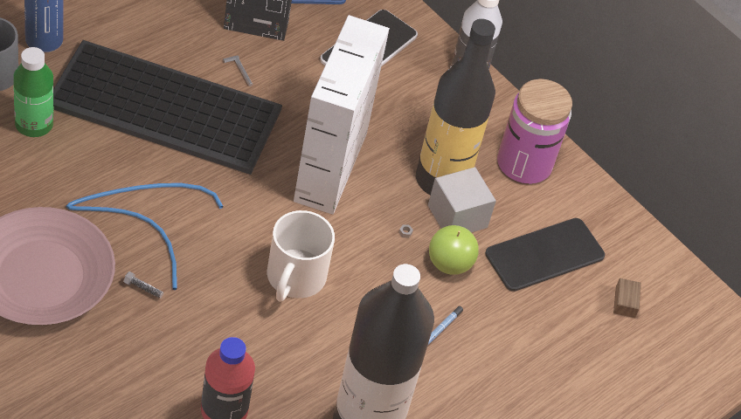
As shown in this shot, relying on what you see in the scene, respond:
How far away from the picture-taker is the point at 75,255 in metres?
2.237

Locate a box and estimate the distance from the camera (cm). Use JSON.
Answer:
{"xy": [340, 113], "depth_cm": 218.9}

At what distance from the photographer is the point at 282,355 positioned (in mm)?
2191

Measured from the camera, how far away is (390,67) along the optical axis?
2.528 metres

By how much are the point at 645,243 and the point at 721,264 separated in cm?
32.2

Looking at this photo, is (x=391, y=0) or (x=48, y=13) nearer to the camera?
(x=48, y=13)

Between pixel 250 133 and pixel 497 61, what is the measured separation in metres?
0.637

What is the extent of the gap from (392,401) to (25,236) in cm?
55.0

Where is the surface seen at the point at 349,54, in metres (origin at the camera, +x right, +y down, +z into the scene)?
(-0.028, -0.200, 2.235)

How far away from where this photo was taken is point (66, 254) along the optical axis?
2236 mm

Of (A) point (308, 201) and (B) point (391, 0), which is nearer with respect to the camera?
(A) point (308, 201)

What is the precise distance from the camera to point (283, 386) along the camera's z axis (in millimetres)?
2163

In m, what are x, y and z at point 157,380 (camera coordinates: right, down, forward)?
(-0.263, 0.211, 2.143)

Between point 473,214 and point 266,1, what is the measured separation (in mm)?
444

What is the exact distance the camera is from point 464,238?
2.273 metres

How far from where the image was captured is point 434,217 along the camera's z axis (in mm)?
2365

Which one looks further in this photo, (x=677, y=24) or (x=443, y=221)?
(x=677, y=24)

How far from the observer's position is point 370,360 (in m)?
1.975
